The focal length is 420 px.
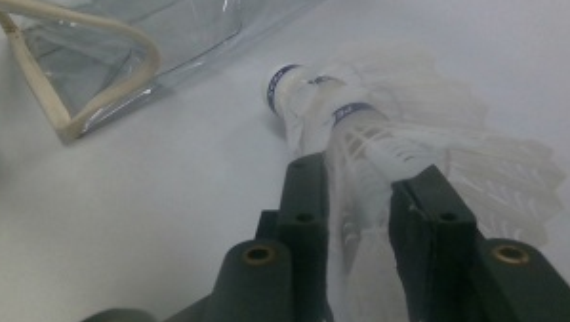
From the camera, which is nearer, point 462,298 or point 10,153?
point 462,298

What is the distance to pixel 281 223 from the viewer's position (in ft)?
0.248

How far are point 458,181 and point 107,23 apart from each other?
0.571ft

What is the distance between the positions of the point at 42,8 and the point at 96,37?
0.444ft

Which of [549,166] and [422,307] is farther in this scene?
[549,166]

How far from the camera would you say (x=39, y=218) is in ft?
0.666

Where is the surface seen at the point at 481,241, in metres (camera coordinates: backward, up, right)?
(-0.071, -0.014, 0.035)

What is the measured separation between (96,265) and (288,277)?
13.3 cm

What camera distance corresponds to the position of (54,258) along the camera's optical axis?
182 millimetres

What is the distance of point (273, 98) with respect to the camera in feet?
0.630

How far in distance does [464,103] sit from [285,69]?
0.083m

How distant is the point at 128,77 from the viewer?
0.243 meters

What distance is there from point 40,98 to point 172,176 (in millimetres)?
127

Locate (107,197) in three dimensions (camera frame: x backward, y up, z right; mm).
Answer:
(-199, -17, -81)

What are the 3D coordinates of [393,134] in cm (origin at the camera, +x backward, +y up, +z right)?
(-12.3, 0.8, 3.3)

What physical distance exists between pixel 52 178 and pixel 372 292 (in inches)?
7.27

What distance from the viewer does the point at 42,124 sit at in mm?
261

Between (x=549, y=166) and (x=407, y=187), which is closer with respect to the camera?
(x=407, y=187)

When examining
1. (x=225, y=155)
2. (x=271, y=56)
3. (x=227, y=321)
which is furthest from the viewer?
(x=271, y=56)

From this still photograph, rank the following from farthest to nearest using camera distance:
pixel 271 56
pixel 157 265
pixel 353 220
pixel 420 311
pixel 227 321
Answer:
pixel 271 56 > pixel 157 265 > pixel 353 220 > pixel 420 311 > pixel 227 321

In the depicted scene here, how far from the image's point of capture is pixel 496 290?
60 mm

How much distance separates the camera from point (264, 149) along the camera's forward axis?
0.191 meters

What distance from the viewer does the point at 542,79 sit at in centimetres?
17.1
